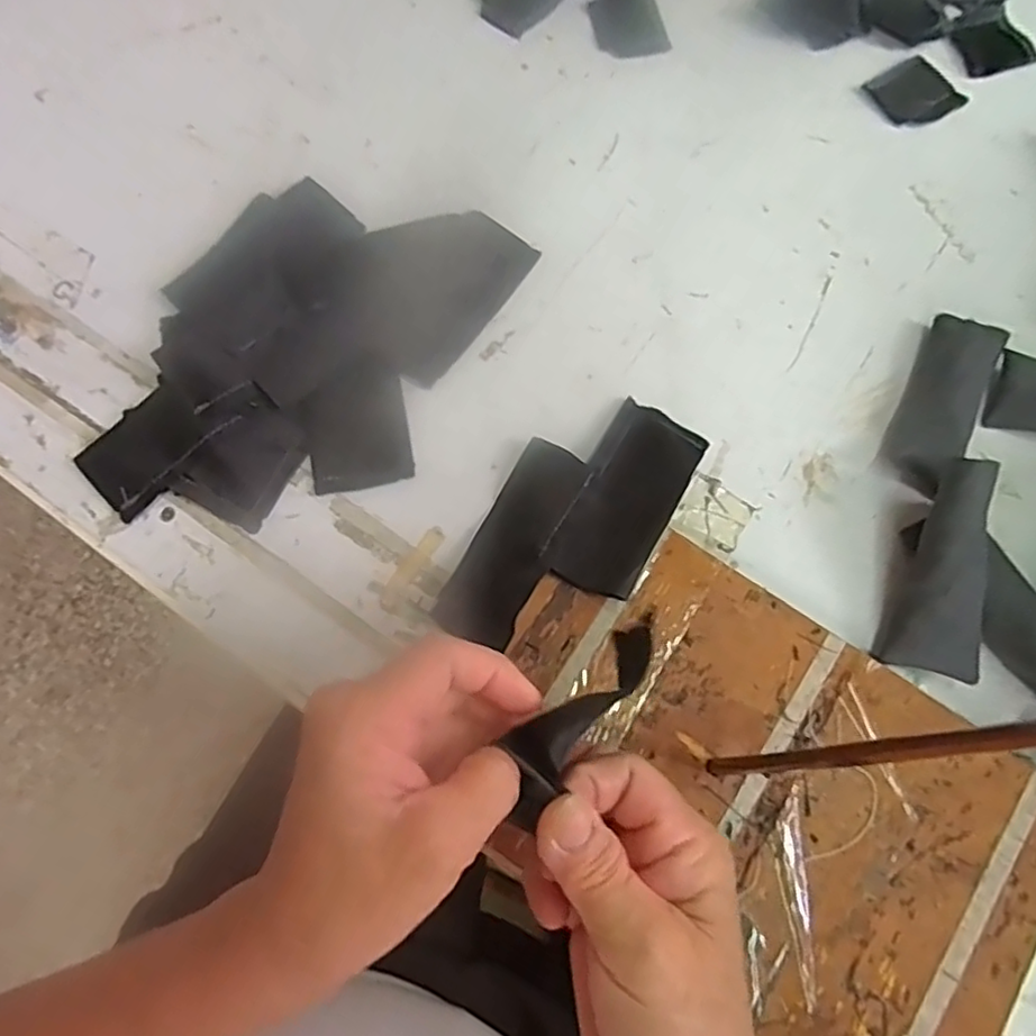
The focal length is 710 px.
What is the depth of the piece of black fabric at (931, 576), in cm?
34.3
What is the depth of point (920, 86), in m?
0.472
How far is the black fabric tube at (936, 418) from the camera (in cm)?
39.0
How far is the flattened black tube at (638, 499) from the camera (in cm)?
37.0
